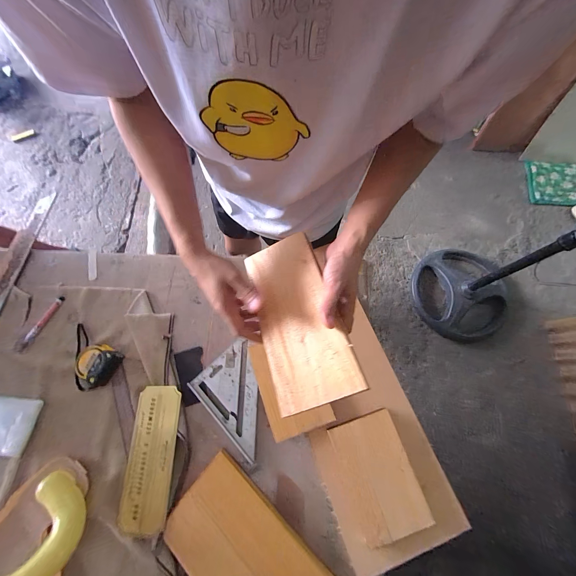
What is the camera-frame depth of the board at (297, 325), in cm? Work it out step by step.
Edge pixels: (262, 250), (325, 404)
Real size parallel to the image plane ~ 24.1 cm
Size in pixels = sqrt((325 - 262)**2 + (404 - 250)**2) = 166 px
Focal length ~ 260 px
Distance = focal length * real size / size in pixels = 260 * 24.1 / 166 = 37.7 cm
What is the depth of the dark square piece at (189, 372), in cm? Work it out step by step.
Edge pixels: (187, 349), (197, 403)
Real size parallel to the image plane ~ 10.7 cm
Size in pixels = sqrt((197 - 187)**2 + (403 - 349)**2) = 55 px
Distance = focal length * real size / size in pixels = 260 * 10.7 / 55 = 50.6 cm
